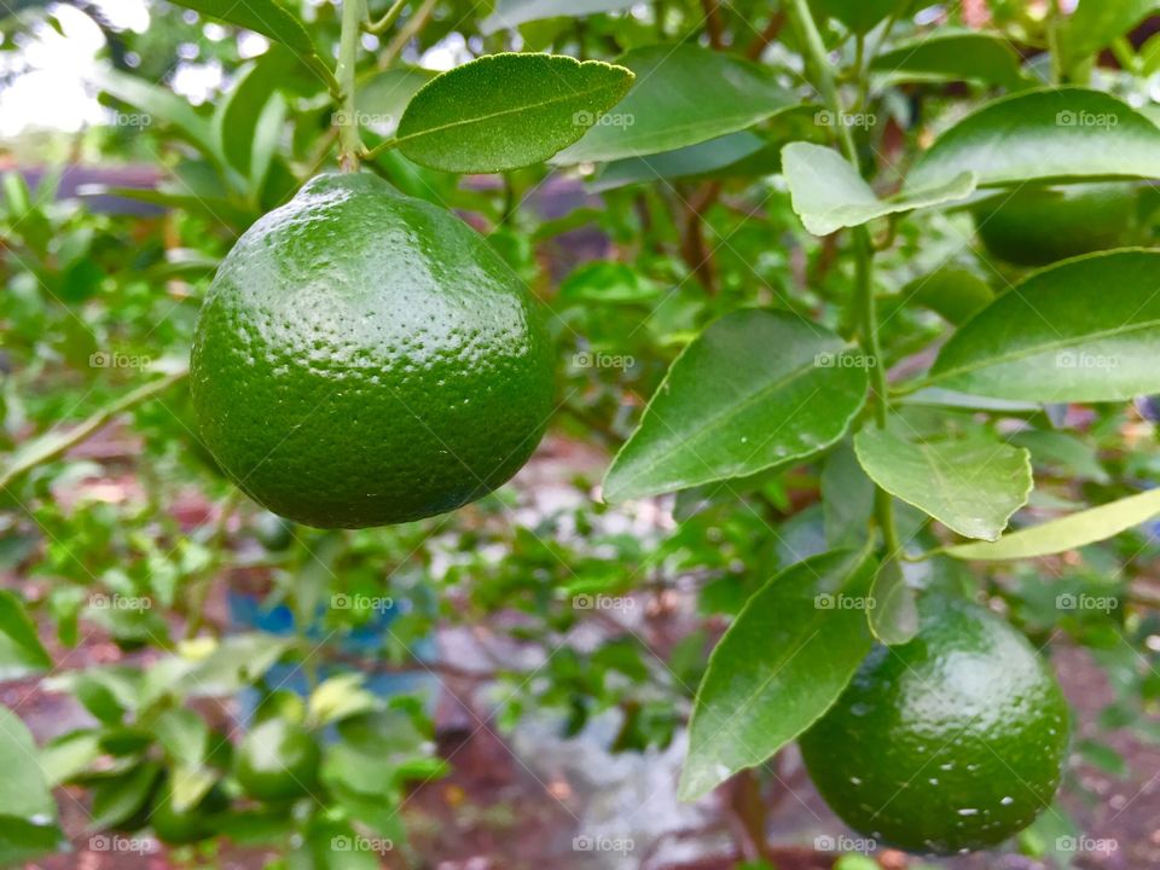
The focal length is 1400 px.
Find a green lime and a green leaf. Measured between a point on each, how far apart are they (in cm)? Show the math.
Green lime: pixel (369, 359), depth ~ 21.8 cm
Green leaf: pixel (742, 404), depth ~ 25.8 cm
Offset in the image plane ~ 6.3 cm
Depth offset = 25.8 - 21.8 = 4.0 cm
Straight-line distance = sqrt(offset in the image plane**2 + depth offset**2) = sqrt(6.3**2 + 4.0**2) = 7.5 cm
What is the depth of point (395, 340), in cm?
22.0
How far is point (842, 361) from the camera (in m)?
0.264
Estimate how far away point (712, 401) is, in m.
0.256
